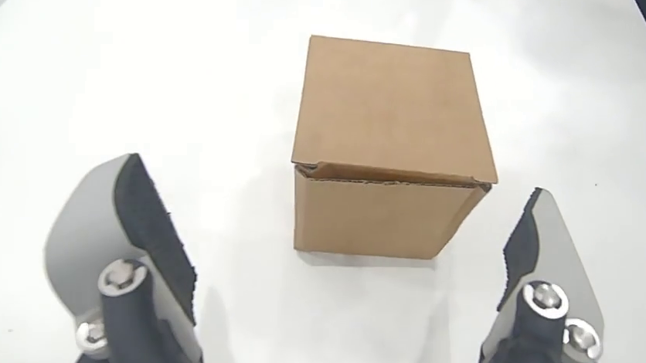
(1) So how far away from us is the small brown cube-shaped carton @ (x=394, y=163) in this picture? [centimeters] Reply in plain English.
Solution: From the lens, the small brown cube-shaped carton @ (x=394, y=163) is about 14.6 cm away.
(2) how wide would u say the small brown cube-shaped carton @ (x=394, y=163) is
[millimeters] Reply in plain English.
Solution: The estimated width of the small brown cube-shaped carton @ (x=394, y=163) is 81 mm.
